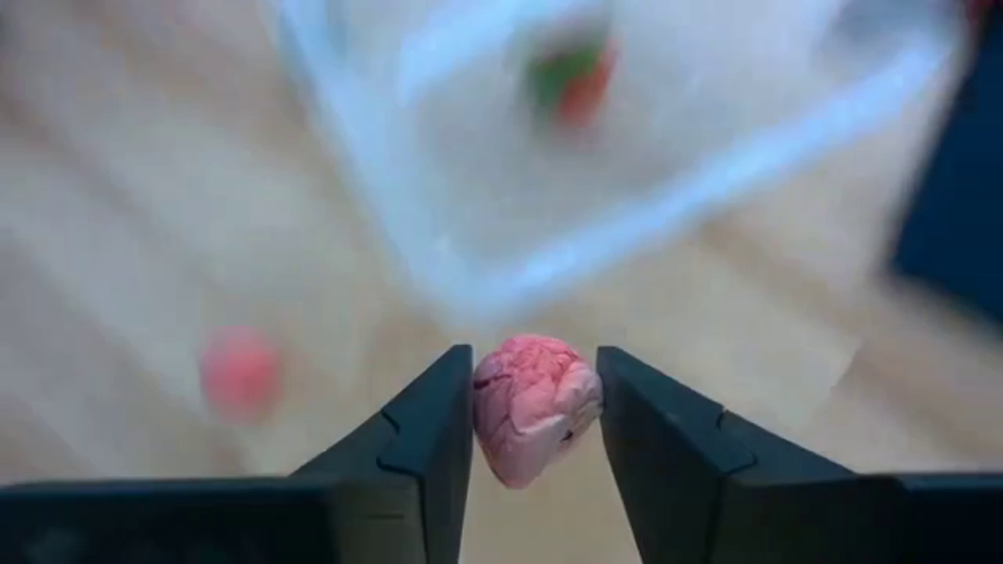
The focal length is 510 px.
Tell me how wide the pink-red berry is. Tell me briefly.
About 1.0 in, judging by the image.

